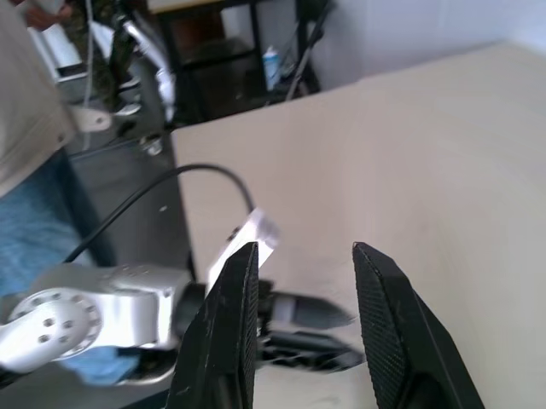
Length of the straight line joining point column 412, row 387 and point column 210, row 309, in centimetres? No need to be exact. 4
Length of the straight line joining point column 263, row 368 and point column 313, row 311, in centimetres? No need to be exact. 9
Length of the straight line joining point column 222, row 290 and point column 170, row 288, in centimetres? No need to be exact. 18
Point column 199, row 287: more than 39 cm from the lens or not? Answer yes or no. No
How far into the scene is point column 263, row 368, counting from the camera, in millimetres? 293
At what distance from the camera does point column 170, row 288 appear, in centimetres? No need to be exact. 24
